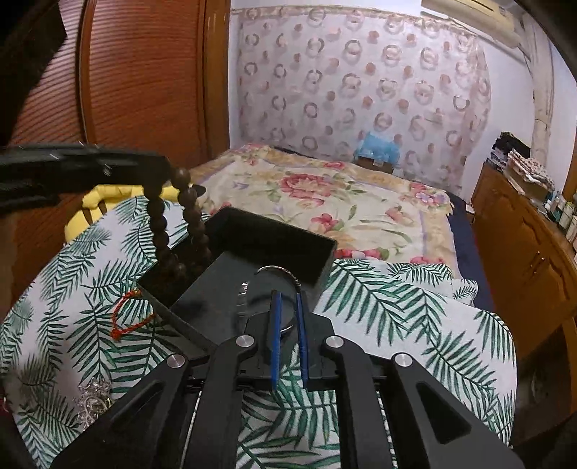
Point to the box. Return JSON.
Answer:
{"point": [274, 245]}
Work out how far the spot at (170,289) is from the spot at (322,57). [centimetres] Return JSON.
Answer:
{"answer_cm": 203.5}
